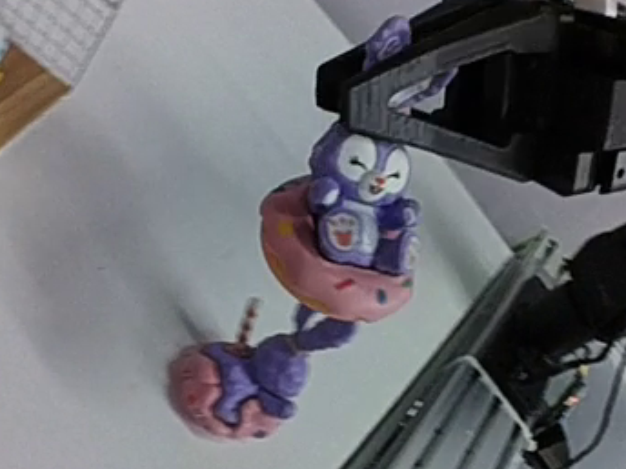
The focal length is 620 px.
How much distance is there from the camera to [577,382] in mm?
543

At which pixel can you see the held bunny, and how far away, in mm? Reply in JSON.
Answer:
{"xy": [353, 215], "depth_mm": 203}

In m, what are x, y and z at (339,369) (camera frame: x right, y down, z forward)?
(0.017, 0.090, 0.403)

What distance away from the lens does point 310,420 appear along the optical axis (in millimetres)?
362

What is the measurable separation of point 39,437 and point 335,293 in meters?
0.159

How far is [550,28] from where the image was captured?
19.5 cm

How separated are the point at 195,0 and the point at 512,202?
43.1cm

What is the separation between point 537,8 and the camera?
0.195 metres

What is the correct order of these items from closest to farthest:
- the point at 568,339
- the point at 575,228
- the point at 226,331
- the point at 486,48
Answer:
the point at 486,48 → the point at 226,331 → the point at 568,339 → the point at 575,228

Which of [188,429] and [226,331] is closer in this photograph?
[188,429]

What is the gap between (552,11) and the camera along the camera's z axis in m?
0.194

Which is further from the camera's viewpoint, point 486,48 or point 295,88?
point 295,88

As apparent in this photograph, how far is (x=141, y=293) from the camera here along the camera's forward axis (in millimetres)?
337

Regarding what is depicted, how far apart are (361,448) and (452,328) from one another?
18.3cm

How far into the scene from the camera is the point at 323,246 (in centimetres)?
20.1

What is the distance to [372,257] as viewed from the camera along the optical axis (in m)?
0.205

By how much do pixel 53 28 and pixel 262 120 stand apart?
0.202m

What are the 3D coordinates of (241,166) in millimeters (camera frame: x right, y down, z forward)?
(-53, -51, 457)
